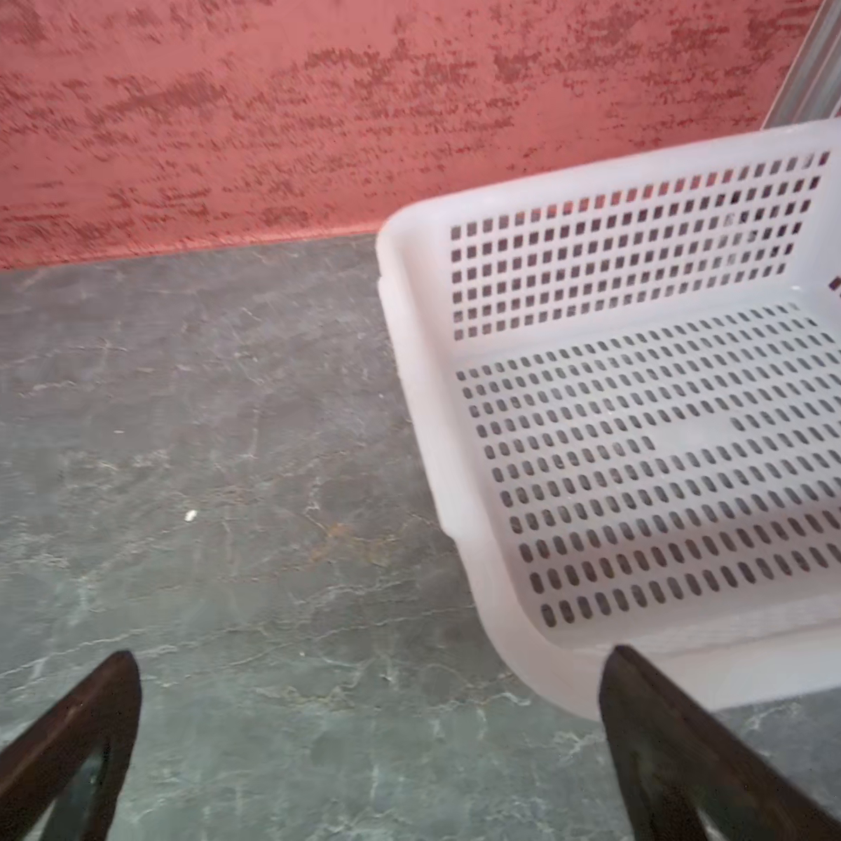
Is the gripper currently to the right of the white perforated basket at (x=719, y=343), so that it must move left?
nope
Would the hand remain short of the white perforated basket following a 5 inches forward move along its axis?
yep
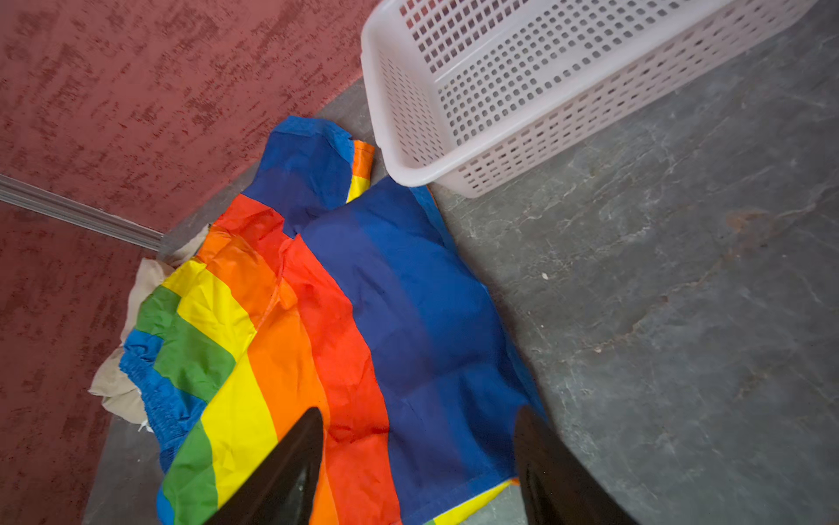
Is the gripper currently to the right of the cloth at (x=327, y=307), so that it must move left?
yep
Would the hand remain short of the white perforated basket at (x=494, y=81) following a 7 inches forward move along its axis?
yep
